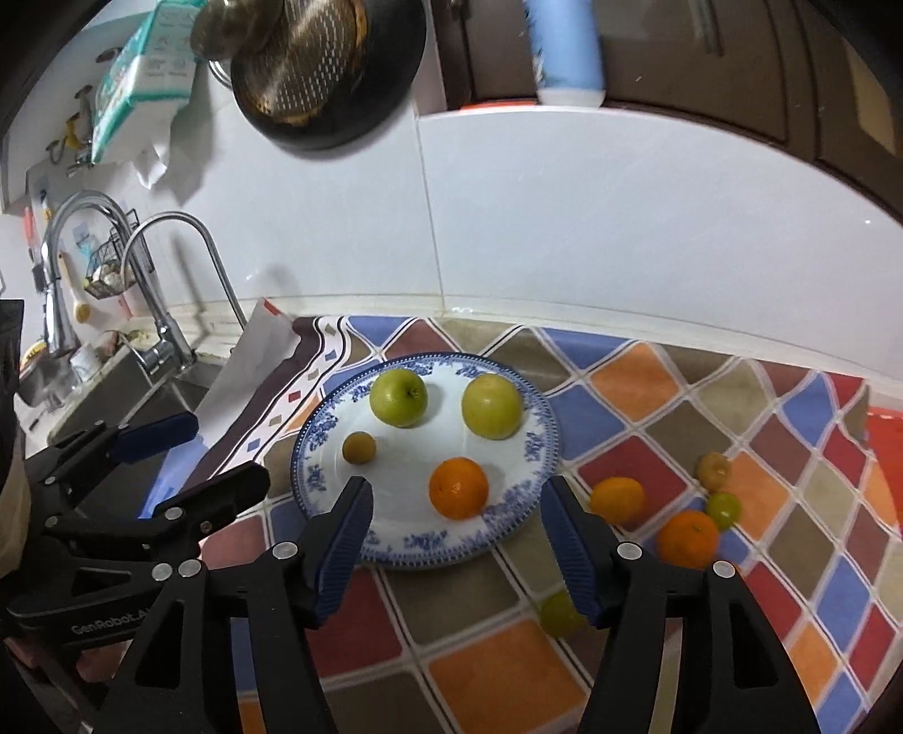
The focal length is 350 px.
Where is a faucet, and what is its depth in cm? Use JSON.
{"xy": [167, 327], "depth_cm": 44.4}
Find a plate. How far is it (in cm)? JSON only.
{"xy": [409, 536], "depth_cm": 21.4}
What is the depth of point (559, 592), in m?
0.165
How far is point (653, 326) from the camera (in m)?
0.292
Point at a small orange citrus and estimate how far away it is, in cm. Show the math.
Position in the image: (459, 485)
Edges: (458, 457), (458, 519)
Size in pixels = 519 - 457 = 62 px
Actual size ≈ 4.0 cm
Distance = focal length · actual size / size in pixels = 350 · 4.0 / 62 = 22.6 cm
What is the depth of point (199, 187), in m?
0.340
